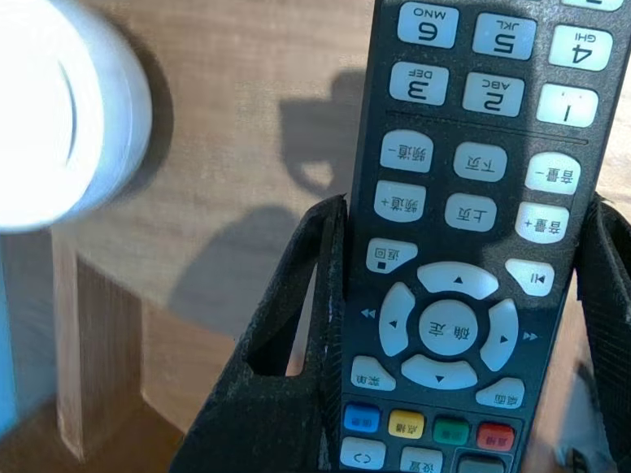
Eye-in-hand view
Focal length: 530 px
> How much depth separates the black remote @ [482, 128] from the spot at pixel [20, 92]?
[a] 1.4 in
[b] 2.8 in
b
> How much depth separates the spot at pixel [517, 229] from the spot at pixel [141, 420]?
[a] 10.3 in
[b] 21.5 in
[c] 94.5 in
[d] 45.1 in
a
> How much depth separates the spot at pixel [92, 38] from the spot at pixel [346, 137]?
[a] 1.2 in
[b] 0.6 in
a
> How much depth separates the spot at pixel [507, 464] from the spot at pixel [67, 179]?
[a] 1.1 in
[b] 1.7 in
[c] 2.6 in
[d] 0.7 in
c
